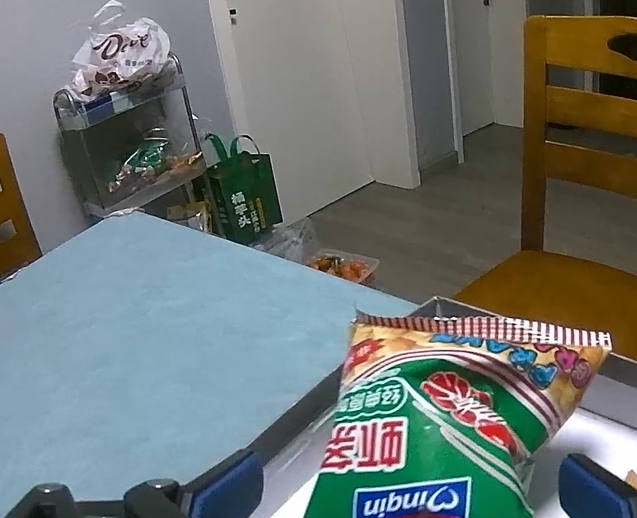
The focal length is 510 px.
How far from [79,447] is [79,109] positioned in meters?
1.075

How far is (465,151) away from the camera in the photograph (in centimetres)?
276.6

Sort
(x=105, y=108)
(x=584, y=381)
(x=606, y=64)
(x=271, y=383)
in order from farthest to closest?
(x=105, y=108) → (x=606, y=64) → (x=271, y=383) → (x=584, y=381)

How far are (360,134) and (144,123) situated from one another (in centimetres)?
121.2

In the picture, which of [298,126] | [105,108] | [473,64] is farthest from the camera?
[473,64]

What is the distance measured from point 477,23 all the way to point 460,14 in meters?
0.217

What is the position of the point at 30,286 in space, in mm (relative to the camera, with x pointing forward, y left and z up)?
(479, 312, -16)

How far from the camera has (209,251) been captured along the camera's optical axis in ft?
1.455

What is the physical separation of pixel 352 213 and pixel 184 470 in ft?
6.724

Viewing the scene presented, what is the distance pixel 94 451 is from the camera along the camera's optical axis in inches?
10.04

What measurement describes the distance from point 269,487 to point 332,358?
10.4 centimetres

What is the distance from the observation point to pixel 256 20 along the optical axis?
175.5cm

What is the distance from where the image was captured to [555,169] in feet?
2.891

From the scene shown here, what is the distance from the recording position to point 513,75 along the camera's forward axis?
2926mm

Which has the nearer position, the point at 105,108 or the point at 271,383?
the point at 271,383

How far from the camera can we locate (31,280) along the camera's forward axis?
49.4 centimetres

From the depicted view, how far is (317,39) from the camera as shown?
1998 millimetres

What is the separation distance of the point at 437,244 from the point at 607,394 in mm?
1737

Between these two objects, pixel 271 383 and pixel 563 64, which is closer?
pixel 271 383

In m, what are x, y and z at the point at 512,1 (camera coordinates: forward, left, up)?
(2.692, -1.115, 1.661)

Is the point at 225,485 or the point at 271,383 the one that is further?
the point at 271,383

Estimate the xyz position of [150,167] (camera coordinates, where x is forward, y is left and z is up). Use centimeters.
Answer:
(131.1, 46.0, 25.7)

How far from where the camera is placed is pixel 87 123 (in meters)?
1.117
